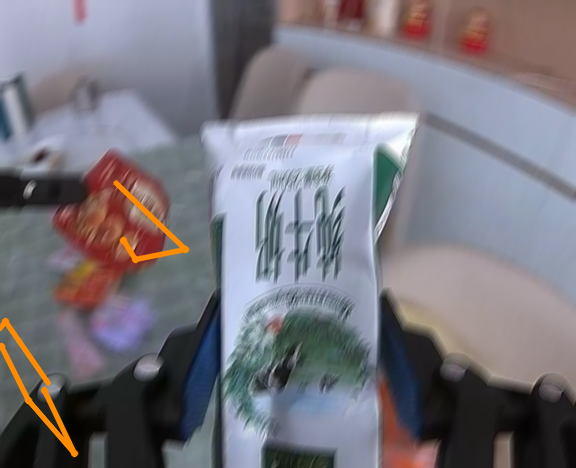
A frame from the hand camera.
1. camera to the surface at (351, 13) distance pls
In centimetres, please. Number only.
126.1
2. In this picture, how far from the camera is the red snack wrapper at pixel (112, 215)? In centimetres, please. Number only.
20.6
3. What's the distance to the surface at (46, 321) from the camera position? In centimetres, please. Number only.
39.4
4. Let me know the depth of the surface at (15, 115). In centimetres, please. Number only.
94.4
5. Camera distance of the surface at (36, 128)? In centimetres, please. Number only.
103.4
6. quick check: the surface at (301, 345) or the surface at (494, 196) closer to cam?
surface at (301, 345)
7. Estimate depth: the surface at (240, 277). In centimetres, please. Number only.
10.7
